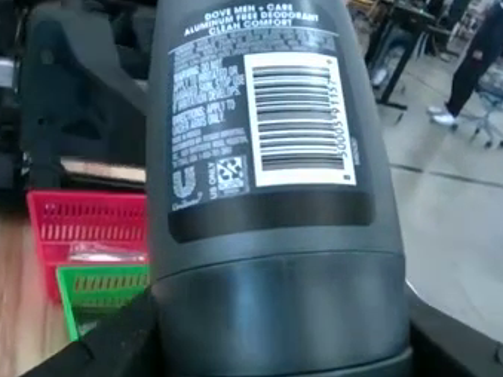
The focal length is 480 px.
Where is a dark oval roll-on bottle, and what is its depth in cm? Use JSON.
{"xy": [278, 260], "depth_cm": 7.1}
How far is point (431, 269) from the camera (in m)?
2.659
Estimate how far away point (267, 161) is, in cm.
7.4
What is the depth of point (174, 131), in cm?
8.1
